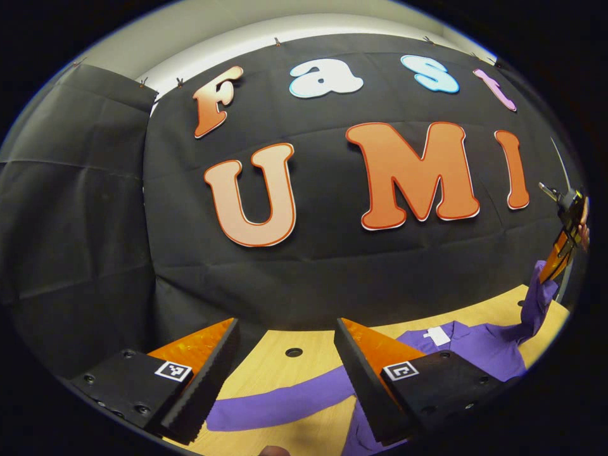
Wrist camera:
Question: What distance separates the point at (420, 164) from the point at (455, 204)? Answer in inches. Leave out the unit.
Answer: 6.5

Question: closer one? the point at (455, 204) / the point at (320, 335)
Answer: point at (455, 204)

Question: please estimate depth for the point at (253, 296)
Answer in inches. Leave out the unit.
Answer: 26.7

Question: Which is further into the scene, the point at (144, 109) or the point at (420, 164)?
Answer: point at (144, 109)

